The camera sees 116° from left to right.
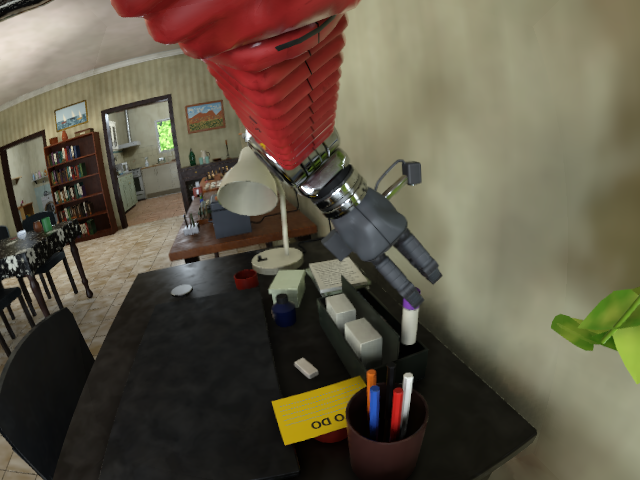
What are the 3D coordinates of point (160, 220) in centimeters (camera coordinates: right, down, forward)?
(-285.6, -34.9, 515.5)

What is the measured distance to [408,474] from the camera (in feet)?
0.908

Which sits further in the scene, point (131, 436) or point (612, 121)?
point (131, 436)

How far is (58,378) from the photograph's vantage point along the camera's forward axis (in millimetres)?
584

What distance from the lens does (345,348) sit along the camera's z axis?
45.8 centimetres

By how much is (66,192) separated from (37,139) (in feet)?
18.229

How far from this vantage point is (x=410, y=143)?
0.549m

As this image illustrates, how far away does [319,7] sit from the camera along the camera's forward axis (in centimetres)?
8.3

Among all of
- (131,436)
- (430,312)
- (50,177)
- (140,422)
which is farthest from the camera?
(50,177)

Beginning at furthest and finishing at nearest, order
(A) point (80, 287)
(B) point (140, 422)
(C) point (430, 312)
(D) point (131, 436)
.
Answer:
(A) point (80, 287)
(C) point (430, 312)
(B) point (140, 422)
(D) point (131, 436)

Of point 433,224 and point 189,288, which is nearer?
point 433,224

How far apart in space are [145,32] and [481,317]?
482.3 centimetres

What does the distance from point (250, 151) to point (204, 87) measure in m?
4.983

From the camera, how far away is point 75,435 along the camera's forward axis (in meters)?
0.322

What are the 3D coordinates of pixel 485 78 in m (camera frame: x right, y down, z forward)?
(0.217, -0.212, 0.337)

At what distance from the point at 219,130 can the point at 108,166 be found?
2.093m

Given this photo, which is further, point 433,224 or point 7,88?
point 7,88

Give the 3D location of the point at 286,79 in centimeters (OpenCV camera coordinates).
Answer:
(-1.5, -7.4, 13.2)

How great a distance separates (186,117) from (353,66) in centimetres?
492.9

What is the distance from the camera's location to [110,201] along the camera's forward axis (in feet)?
15.276

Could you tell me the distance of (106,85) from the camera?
4.085 meters

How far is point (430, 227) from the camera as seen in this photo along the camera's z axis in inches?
21.49

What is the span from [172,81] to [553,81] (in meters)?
5.618
